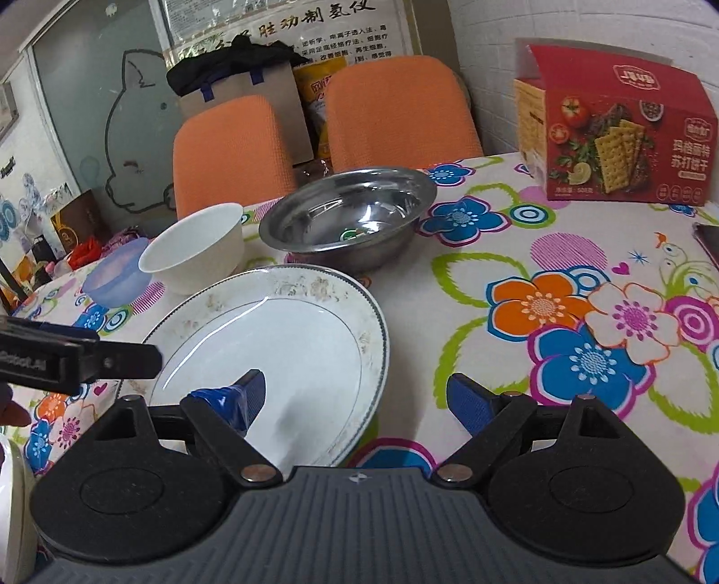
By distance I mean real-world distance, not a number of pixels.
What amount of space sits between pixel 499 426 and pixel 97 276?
1.375ft

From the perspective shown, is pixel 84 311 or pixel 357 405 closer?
pixel 357 405

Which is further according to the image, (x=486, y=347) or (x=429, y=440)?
(x=486, y=347)

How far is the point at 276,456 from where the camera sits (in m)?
0.15

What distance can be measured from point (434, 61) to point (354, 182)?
25.58 inches

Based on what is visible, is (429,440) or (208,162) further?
(208,162)

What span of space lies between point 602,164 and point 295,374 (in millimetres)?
316

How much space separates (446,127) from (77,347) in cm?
83.0

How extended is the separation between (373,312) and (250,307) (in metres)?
0.10

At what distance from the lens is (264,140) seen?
2.379 feet

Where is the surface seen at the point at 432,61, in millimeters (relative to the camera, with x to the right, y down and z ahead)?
(184, -583, 682)

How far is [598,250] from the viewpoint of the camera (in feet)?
0.69

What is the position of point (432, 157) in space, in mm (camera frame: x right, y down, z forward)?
(181, -333, 763)

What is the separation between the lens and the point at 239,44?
869 millimetres

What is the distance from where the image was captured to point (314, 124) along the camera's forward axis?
3.387 ft

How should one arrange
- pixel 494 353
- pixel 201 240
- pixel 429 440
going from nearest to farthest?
1. pixel 429 440
2. pixel 494 353
3. pixel 201 240

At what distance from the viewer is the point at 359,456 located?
144 millimetres

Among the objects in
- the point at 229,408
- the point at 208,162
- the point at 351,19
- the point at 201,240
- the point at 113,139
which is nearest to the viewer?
the point at 229,408

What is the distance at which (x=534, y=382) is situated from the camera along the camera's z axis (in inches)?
5.89

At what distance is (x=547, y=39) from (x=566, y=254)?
244mm

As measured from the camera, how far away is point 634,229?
0.712 ft

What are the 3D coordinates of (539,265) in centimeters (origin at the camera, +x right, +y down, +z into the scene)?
(12.8, -2.0, 21.4)

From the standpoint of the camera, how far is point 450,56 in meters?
0.98
